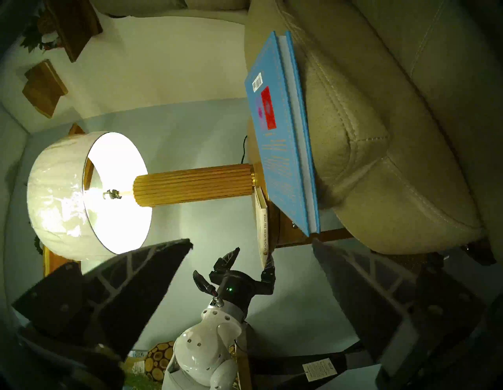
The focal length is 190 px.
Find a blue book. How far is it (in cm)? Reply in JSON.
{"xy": [273, 80], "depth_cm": 18.8}
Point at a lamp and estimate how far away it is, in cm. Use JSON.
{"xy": [93, 194], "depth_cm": 65.5}
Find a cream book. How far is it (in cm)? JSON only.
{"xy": [262, 214], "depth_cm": 45.5}
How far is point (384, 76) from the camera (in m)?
0.190
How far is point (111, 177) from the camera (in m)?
0.855
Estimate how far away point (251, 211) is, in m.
1.035
